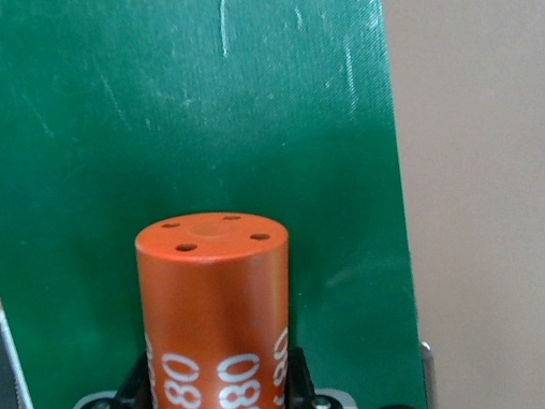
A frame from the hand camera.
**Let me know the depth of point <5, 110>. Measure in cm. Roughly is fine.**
13 cm

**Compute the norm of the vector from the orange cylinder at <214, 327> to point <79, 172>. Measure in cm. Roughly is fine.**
7 cm

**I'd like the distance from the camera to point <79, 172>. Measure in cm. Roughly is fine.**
13 cm

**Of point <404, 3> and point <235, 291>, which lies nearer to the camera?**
point <235, 291>

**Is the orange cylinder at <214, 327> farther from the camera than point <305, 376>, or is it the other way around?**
point <305, 376>

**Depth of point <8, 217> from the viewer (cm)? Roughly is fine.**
13 cm

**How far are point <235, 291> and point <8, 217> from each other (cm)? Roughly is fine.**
8 cm

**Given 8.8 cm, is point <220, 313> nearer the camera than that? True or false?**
false

